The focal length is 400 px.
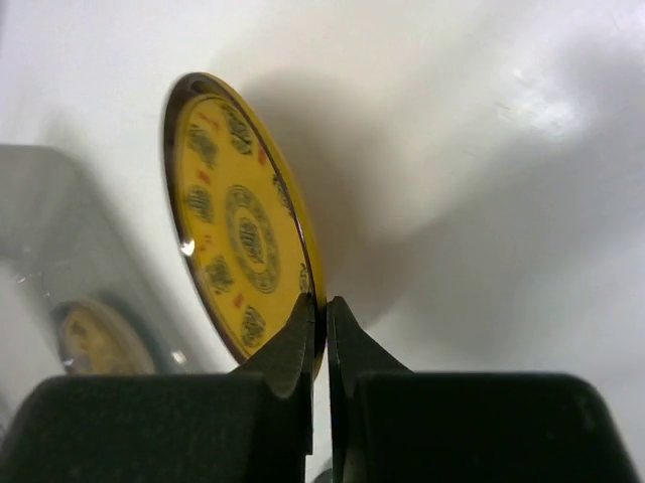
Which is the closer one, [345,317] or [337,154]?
[345,317]

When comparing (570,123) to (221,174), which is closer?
(570,123)

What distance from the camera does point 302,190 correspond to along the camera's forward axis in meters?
0.22

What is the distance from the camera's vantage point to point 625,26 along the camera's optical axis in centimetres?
13.2

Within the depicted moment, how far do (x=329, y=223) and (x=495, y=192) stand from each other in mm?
88

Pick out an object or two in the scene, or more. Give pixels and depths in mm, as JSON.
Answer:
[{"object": "amber-yellow plate", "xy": [242, 231], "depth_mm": 201}]

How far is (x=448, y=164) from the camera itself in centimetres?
17.6

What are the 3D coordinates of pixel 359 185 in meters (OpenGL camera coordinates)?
(0.015, 0.031, -0.203)

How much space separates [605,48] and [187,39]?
0.712 ft

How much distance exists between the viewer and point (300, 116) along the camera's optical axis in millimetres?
210

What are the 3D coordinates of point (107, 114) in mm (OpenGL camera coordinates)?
(-172, 103, -304)

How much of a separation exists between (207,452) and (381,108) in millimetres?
178

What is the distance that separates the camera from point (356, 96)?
190 millimetres

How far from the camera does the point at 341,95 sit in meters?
0.20

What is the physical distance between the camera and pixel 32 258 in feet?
1.52

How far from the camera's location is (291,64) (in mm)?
205

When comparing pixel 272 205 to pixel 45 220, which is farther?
pixel 45 220

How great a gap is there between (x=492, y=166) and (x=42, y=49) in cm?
37.3
